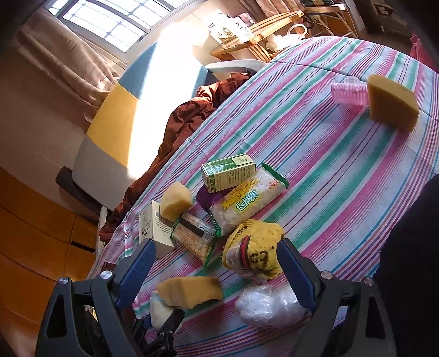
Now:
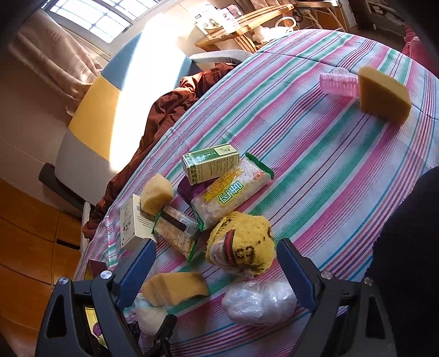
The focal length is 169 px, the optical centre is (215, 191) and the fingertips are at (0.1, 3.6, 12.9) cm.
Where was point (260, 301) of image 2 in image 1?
[271, 304]
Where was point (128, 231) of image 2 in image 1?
[147, 235]
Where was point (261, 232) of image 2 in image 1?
[275, 238]
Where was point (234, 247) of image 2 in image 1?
[249, 251]
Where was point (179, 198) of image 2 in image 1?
[197, 206]
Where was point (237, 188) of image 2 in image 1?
[253, 196]
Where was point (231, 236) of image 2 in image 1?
[247, 241]
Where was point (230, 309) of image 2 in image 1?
[242, 310]
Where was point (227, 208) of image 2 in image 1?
[244, 215]
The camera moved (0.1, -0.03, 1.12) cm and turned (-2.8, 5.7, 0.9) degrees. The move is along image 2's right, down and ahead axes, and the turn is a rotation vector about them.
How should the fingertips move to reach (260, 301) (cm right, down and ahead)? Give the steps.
Same point in image 1: (271, 304)
Lens distortion: too large to triangulate
Depth by eye: about 11.7 cm
Right of the camera: about 3.8 cm
Down from the camera: about 9.3 cm
Offset = (right, down, depth) - fingertips = (3.8, 9.3, 11.7) - (0.1, 3.6, 12.9) = (3.7, 5.7, -1.2) cm
Would the fingertips close on that exact spot? no
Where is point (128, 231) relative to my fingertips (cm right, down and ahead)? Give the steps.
Same point in image 1: (147, 235)
Lens distortion: too large to triangulate
Depth by eye: about 25.4 cm
Right of the camera: about -14.8 cm
Down from the camera: about 6.7 cm
Offset = (right, down, depth) - fingertips = (-14.8, 6.7, 25.4) - (0.1, 3.6, 12.9) = (-14.9, 3.1, 12.5) cm
Would the fingertips close on that exact spot? no
